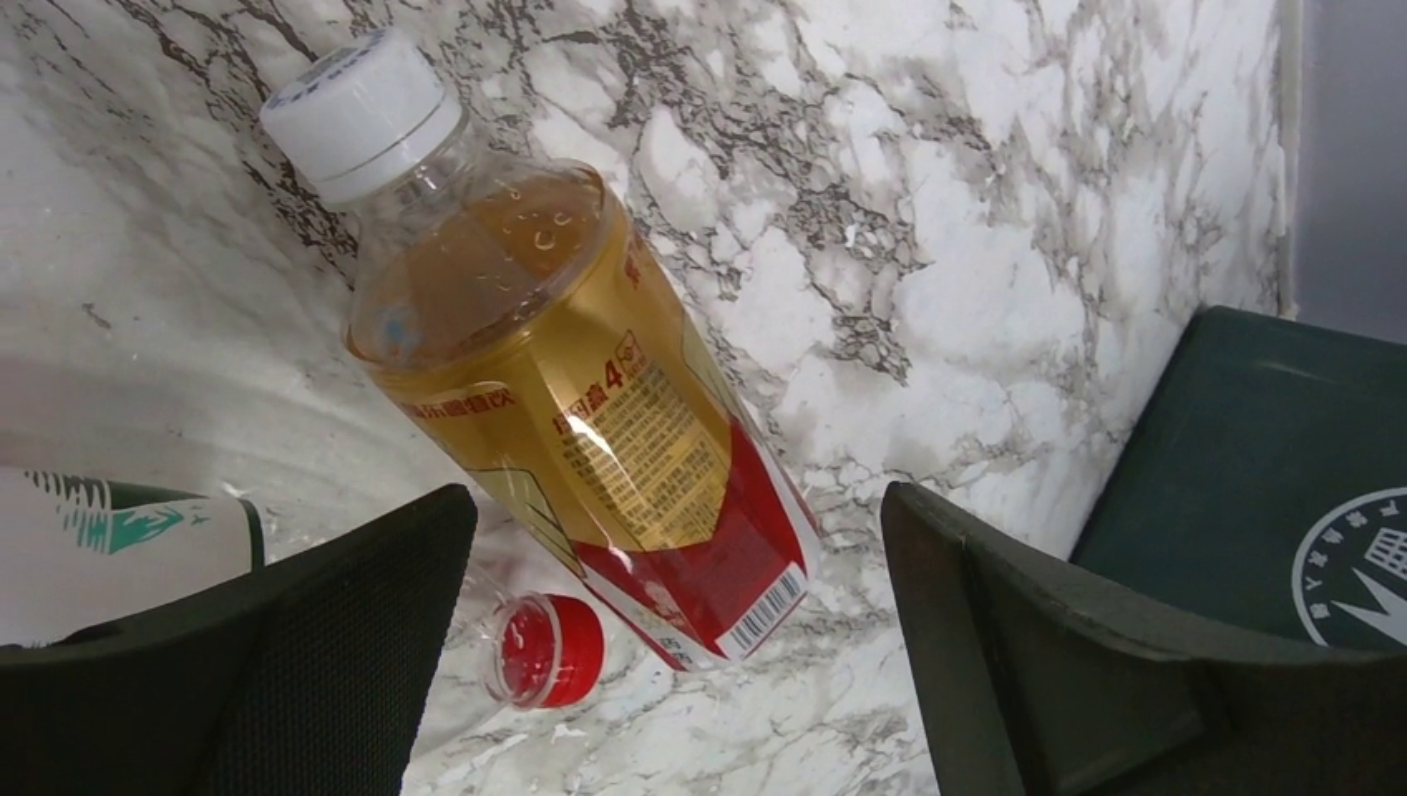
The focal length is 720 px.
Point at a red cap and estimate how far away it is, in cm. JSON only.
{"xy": [548, 650], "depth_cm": 20.3}
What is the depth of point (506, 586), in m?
0.237
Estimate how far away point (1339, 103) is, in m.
0.505
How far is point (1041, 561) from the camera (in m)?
0.100
